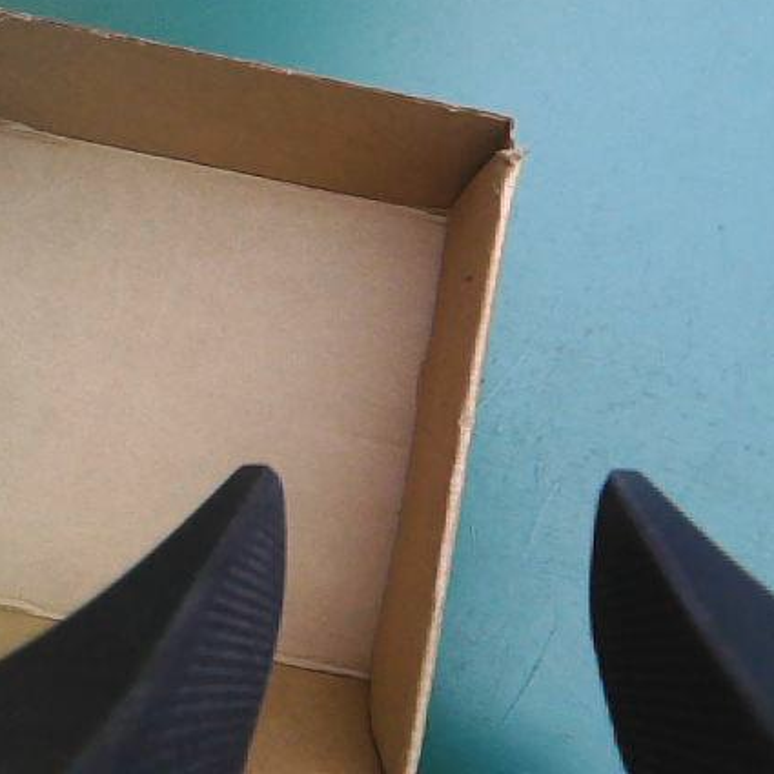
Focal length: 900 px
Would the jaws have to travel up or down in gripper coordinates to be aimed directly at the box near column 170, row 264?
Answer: down
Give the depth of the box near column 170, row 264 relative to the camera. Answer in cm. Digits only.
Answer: 35.6
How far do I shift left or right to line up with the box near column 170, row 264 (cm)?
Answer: 10.4 to the left
